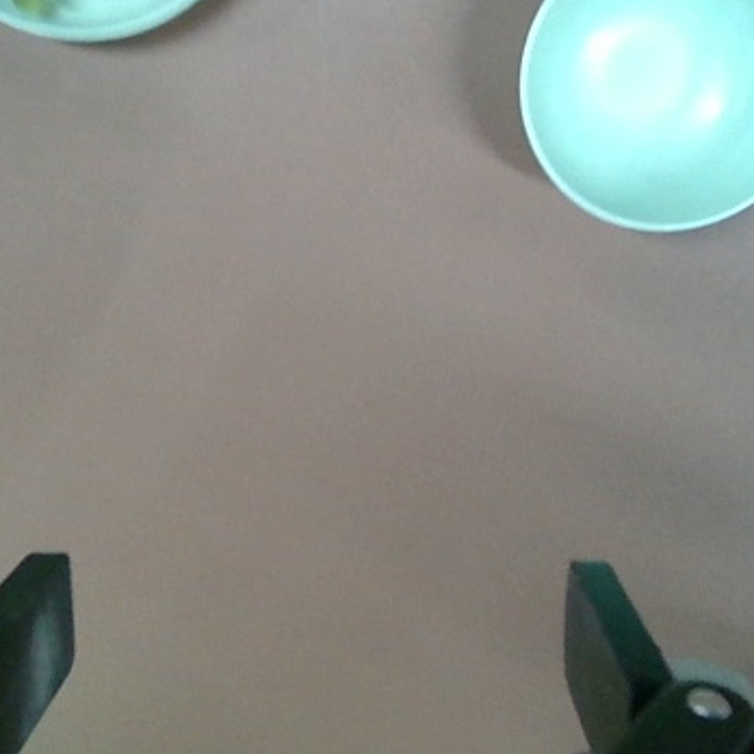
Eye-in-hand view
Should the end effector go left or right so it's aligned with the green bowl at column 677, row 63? right
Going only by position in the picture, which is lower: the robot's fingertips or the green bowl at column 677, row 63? the robot's fingertips
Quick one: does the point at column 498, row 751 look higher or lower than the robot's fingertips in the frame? lower
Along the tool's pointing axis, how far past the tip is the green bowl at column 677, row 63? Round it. 26 cm
